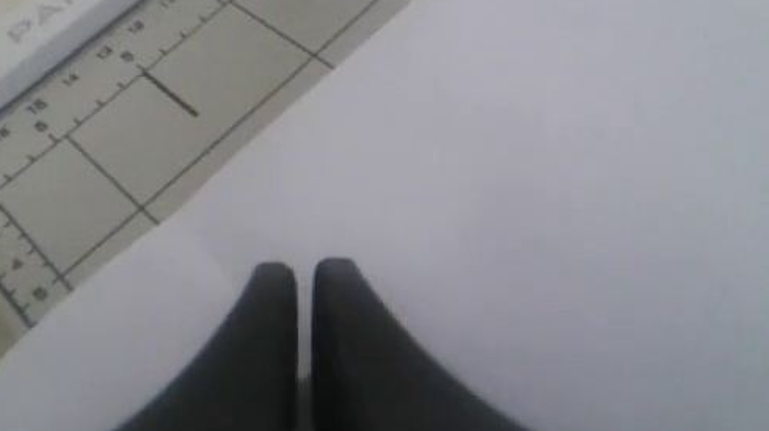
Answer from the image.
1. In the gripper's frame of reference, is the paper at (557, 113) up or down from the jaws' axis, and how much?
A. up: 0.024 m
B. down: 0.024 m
A
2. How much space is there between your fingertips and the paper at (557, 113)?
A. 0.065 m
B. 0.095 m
A
